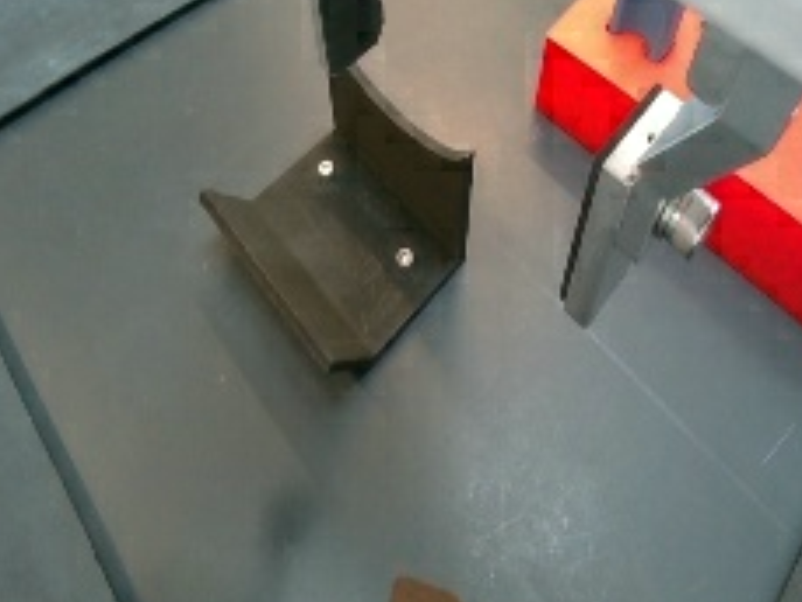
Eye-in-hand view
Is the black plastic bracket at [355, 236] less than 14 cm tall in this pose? yes
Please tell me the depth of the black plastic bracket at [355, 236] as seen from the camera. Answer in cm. about 34.3 cm
